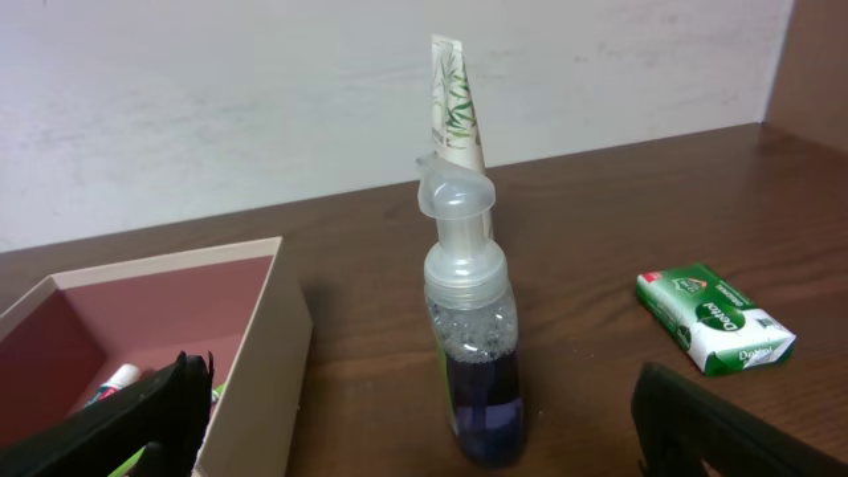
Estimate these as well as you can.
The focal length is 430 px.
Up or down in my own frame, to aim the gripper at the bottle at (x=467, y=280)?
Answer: Down.
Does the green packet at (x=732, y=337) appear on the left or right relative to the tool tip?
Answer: Right.
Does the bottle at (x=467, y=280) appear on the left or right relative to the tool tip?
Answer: Right.
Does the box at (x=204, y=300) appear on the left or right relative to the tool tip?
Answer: Left.
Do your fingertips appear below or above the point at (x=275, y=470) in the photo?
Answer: Above.
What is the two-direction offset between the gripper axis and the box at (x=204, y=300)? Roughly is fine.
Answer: 18 centimetres to the left and 12 centimetres down.
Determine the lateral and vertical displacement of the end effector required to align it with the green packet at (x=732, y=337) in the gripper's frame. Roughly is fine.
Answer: 20 centimetres to the right and 10 centimetres down.
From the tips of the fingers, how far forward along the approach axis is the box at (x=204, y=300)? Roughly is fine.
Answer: 22 centimetres.
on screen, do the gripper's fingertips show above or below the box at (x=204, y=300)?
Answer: Below.
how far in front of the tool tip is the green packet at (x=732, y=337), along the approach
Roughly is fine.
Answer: 15 centimetres.
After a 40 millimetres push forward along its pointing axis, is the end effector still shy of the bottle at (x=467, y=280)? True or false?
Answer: True.
